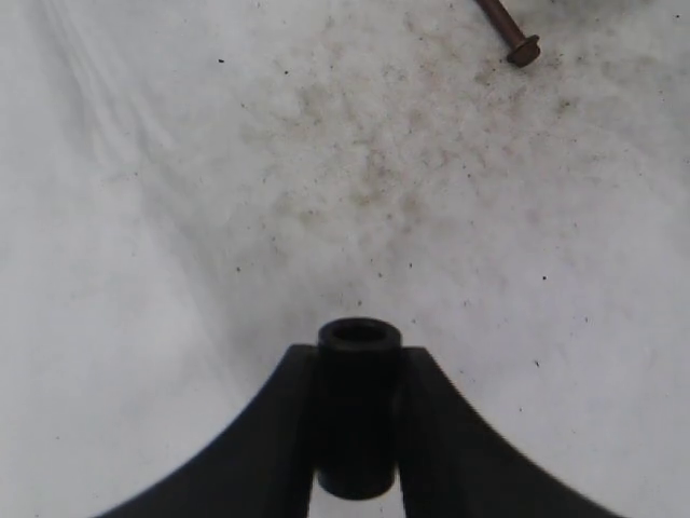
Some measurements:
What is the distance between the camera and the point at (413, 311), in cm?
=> 27.4 centimetres
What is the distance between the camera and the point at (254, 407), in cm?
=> 8.8 centimetres
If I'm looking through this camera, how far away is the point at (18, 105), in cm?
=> 26.7 centimetres
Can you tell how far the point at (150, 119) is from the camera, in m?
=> 0.275 metres
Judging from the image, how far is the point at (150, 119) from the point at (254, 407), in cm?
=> 22.4 centimetres
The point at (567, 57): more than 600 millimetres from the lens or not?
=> no
